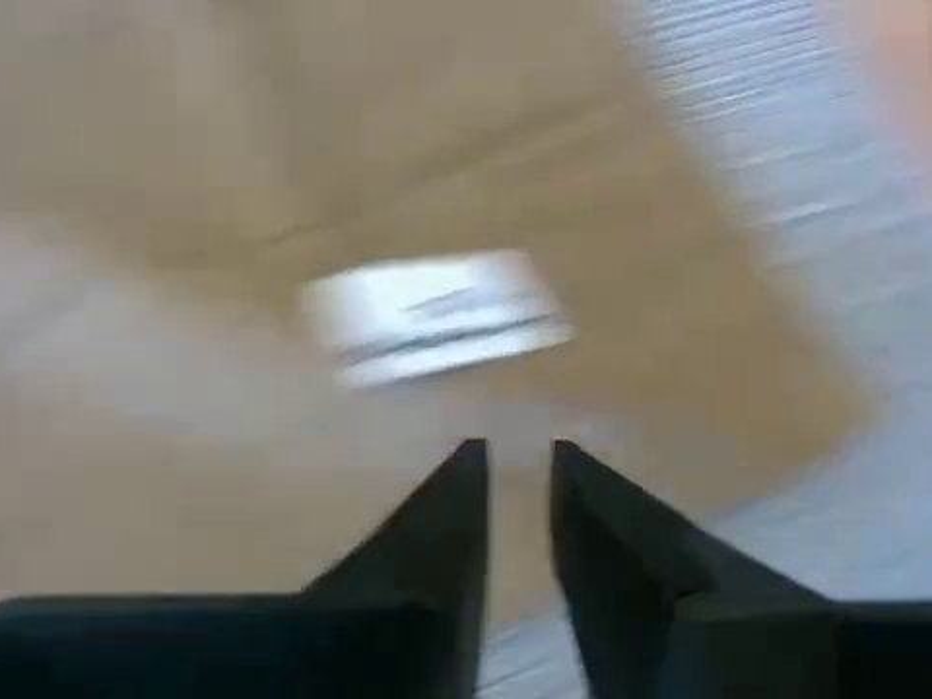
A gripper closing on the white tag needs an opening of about 3.2 centimetres.
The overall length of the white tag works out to 6.4 centimetres.
